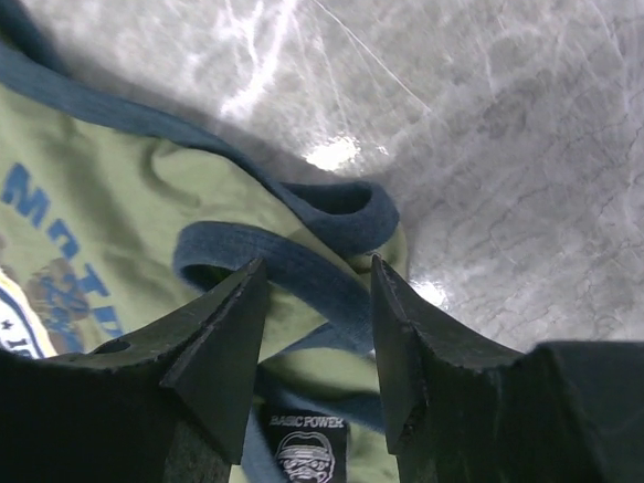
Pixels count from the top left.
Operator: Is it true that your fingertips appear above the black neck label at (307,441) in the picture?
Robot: Yep
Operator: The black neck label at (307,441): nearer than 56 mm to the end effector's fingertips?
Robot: Nope
